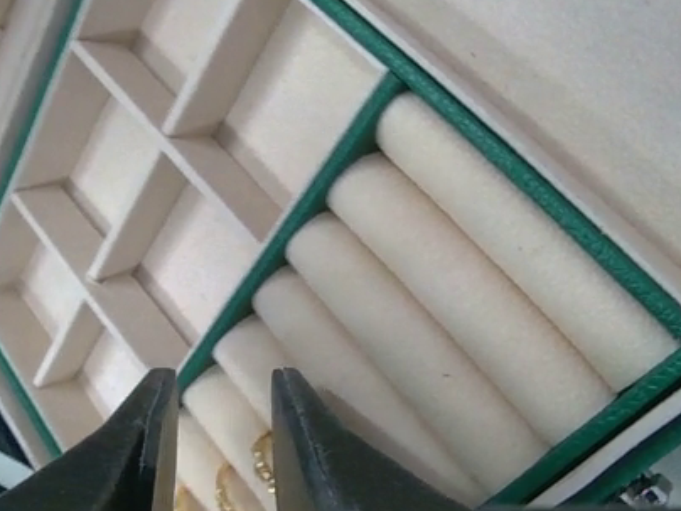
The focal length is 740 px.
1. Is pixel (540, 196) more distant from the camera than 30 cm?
no
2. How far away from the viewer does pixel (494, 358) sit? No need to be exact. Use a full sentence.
The estimated depth of pixel (494, 358) from the camera is 13 cm.
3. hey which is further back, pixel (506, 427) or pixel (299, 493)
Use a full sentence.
In this photo, of pixel (506, 427) and pixel (299, 493), the more distant one is pixel (506, 427).
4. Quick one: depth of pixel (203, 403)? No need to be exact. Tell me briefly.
The depth at pixel (203, 403) is 17 cm.
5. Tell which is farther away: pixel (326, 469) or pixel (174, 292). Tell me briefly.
For pixel (326, 469) versus pixel (174, 292), the deeper object is pixel (174, 292).
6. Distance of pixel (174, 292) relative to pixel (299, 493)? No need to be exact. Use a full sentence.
Measured point to point, pixel (299, 493) and pixel (174, 292) are 11 cm apart.
